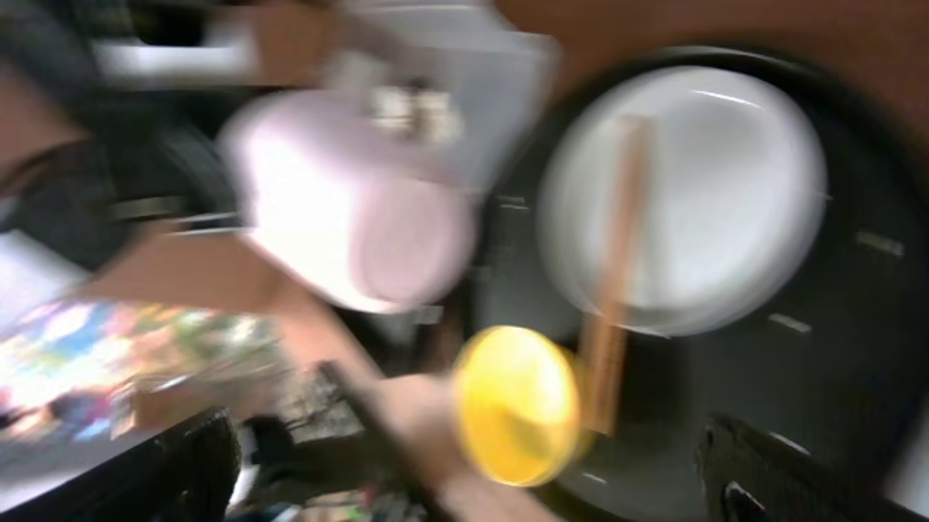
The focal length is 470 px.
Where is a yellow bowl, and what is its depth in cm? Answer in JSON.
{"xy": [517, 398], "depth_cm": 42.1}
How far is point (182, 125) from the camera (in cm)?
20.3
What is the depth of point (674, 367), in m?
0.325
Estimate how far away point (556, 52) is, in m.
0.467
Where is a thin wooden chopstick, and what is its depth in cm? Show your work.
Location: (604, 335)
Edges: (593, 429), (633, 117)
Size in pixels = √((633 - 593)² + (429 - 117)²) = 315 px
Real size ≈ 24.5 cm
Distance = focal length × real size / size in pixels = 470 × 24.5 / 315 = 36.6 cm
